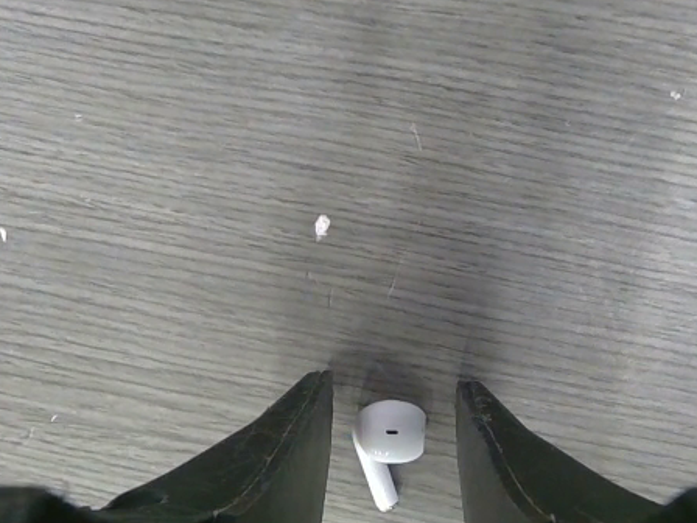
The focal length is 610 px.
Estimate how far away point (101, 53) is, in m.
0.14
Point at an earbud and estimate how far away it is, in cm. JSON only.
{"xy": [388, 433], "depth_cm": 14.6}
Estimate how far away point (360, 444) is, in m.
0.15
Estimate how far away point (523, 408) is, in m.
0.15
